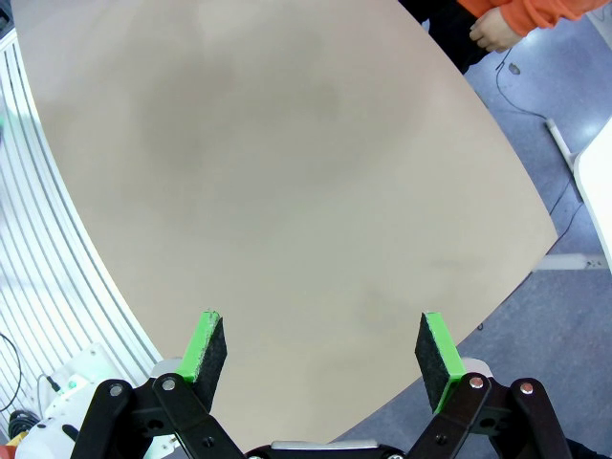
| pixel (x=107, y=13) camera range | 42.6 centimeters |
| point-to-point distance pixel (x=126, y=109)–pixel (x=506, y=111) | 173.0 centimeters |
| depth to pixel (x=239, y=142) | 43.4 centimeters |
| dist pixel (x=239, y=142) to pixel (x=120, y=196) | 17.3 centimeters |
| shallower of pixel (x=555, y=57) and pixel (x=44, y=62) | Pixel (x=44, y=62) |
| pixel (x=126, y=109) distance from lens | 42.0 centimeters |
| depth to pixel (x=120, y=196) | 41.0 centimeters |
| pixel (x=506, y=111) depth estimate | 149.8 centimeters |
